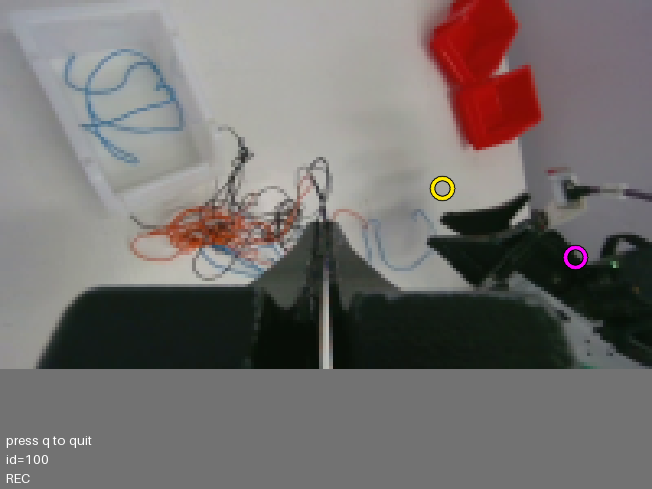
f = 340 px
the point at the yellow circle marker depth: 62.5 centimetres.
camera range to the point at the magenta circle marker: 38.3 centimetres.
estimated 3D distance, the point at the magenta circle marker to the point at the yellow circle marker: 26.6 centimetres.
